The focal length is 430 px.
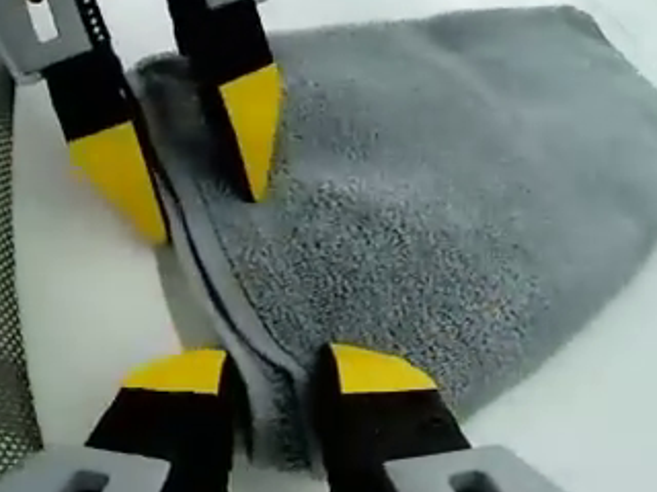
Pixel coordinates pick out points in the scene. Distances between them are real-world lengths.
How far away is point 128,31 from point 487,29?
212 millimetres

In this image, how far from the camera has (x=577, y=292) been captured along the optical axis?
15.5 centimetres

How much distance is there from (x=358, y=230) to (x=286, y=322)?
1.57 inches

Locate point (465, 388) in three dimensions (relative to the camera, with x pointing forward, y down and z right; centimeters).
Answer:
(12.7, 4.6, 4.3)

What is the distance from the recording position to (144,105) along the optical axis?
5.94 inches

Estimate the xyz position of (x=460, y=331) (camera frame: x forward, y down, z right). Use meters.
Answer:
(0.135, 0.029, 0.043)

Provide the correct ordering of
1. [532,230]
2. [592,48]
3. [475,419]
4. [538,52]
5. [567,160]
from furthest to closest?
[592,48] > [538,52] > [567,160] > [532,230] > [475,419]

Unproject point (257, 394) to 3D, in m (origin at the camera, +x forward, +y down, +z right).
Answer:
(0.120, 0.044, -0.019)

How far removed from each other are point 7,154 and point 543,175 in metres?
0.238

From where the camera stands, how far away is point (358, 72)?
0.181 metres

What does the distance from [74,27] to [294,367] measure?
0.114 m

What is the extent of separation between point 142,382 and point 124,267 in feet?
0.205

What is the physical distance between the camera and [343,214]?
0.147 m

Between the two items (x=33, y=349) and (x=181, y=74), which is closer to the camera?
(x=33, y=349)

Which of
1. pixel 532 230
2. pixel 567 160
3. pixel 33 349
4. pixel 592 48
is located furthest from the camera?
pixel 592 48

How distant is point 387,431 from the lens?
79mm

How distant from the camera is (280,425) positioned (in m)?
0.119

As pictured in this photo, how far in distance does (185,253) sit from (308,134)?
0.066 metres

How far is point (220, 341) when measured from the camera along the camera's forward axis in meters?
0.133

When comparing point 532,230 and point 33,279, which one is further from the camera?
point 532,230

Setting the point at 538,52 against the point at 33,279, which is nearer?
the point at 33,279

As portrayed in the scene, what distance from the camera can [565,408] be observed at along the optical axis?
144 millimetres

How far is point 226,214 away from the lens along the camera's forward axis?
0.464ft
